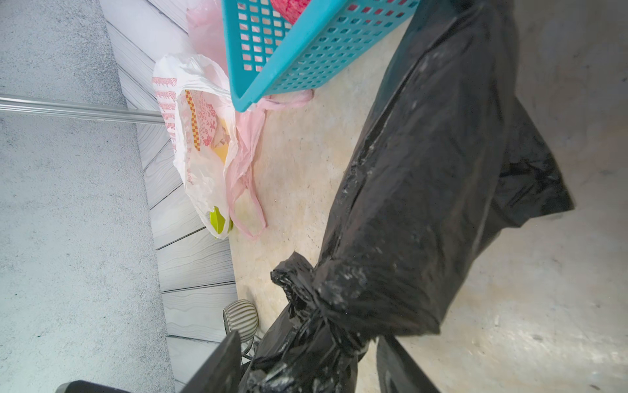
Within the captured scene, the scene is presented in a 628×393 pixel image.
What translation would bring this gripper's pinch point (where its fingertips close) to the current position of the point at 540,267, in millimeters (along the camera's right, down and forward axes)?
(138, -17, 37)

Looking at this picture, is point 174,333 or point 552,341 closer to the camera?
point 552,341

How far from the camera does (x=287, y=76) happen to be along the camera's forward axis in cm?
20.0

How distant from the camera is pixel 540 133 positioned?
125 mm

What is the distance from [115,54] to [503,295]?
2.669 feet

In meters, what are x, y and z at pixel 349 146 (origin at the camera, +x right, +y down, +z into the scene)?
(0.045, -0.065, 0.250)

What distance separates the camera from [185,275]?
711 millimetres

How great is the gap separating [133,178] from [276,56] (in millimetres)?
744

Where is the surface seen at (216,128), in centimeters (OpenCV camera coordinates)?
(-20.4, -16.0, 47.9)

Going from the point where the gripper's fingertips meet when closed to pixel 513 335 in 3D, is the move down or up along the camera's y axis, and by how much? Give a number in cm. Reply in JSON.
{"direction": "down", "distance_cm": 2.8}

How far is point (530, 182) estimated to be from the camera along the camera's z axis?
5.00 inches

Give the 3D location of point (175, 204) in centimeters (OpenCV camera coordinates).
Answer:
(-44.8, -1.0, 73.4)

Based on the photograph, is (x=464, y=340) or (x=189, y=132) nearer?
(x=464, y=340)

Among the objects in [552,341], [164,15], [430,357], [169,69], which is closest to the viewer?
[552,341]

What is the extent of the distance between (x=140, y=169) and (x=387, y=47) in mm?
794

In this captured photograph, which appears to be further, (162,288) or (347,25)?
(162,288)

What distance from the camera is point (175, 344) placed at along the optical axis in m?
0.67

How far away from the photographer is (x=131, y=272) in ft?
2.10

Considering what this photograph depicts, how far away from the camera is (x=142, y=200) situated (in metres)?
0.69

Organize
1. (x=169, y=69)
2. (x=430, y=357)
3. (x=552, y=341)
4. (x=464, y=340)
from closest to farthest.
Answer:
(x=552, y=341), (x=464, y=340), (x=430, y=357), (x=169, y=69)

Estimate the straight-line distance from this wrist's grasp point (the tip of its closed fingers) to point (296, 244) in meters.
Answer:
0.29

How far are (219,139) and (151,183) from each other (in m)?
0.39

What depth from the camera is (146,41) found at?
1.674ft

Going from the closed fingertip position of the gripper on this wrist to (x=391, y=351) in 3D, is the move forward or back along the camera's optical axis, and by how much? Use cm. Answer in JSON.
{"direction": "back", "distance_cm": 1.8}

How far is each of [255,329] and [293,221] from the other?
0.35m

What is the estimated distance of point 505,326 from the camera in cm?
14.9

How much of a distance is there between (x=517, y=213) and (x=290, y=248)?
0.32 meters
